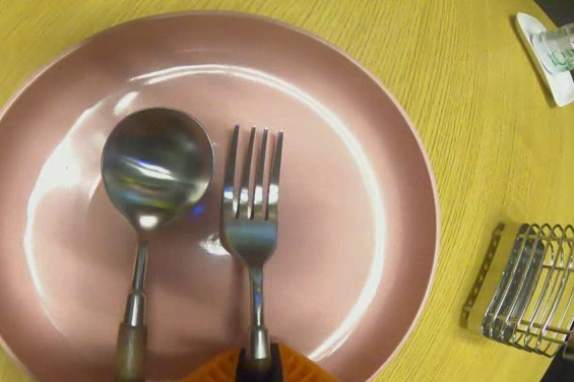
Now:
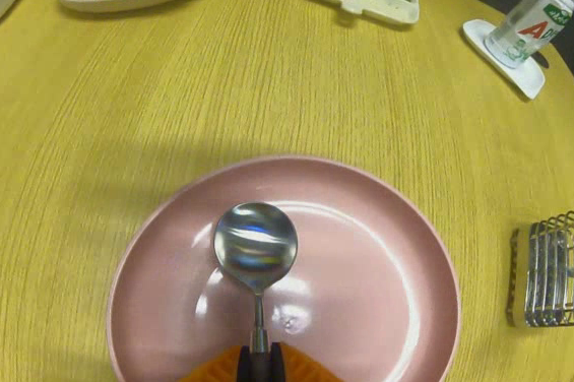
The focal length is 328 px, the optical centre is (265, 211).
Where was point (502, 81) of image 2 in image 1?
[536, 77]
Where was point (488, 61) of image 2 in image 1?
[529, 53]
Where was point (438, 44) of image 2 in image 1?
[486, 14]
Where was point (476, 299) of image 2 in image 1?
[440, 282]
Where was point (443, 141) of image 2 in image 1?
[461, 97]
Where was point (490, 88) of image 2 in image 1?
[521, 76]
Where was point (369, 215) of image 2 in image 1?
[356, 133]
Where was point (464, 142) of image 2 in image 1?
[482, 109]
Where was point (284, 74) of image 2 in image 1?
out of view
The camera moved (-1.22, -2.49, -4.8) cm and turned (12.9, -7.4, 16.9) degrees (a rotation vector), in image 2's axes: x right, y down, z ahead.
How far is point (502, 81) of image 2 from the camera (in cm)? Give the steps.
In image 1: (536, 77)
Lens distortion: too large to triangulate
Estimated depth ≈ 30.3 cm
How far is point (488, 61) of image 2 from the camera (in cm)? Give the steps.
In image 1: (529, 53)
Lens distortion: too large to triangulate
Estimated depth ≈ 31.2 cm
